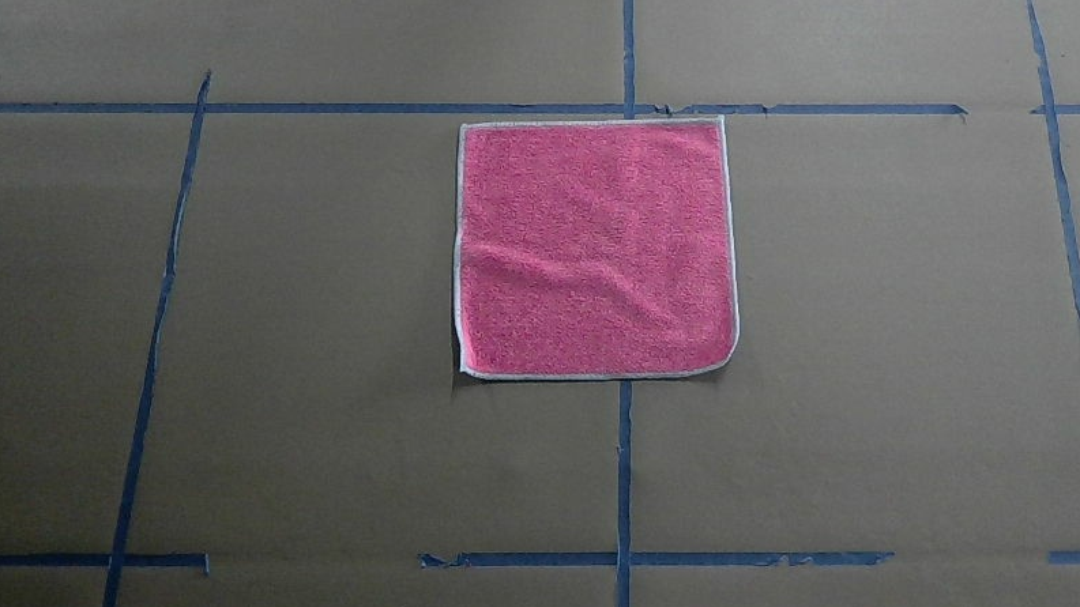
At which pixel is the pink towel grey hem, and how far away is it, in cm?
(586, 249), 84.6 cm
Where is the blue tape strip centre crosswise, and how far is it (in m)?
(162, 109), 0.895 m
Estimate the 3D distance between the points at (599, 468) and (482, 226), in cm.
23.7
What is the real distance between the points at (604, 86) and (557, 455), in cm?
34.3
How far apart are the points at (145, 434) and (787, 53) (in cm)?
66.3
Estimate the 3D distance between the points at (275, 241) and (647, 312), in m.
0.339
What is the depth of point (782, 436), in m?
0.791
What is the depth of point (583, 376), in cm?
80.6
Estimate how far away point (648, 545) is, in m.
0.759
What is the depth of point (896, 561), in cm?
76.0
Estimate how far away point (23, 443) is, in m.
0.787
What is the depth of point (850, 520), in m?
0.767
